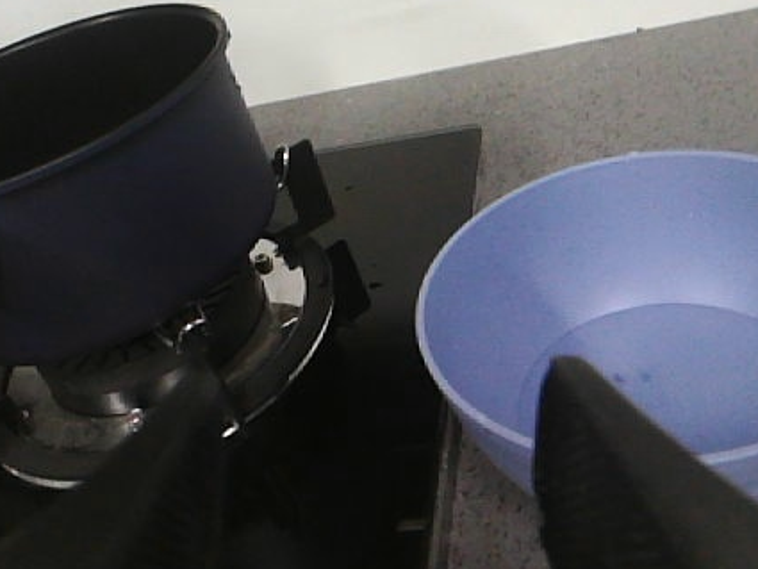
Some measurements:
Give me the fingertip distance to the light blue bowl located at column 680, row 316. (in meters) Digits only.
0.238
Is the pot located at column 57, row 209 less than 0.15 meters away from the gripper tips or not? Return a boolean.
False
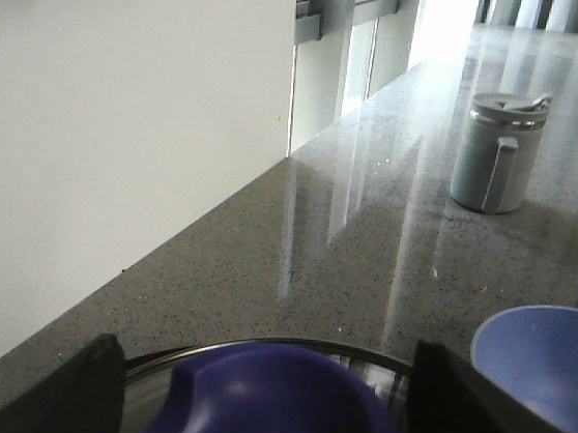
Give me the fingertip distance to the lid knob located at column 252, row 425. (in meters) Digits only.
0.012
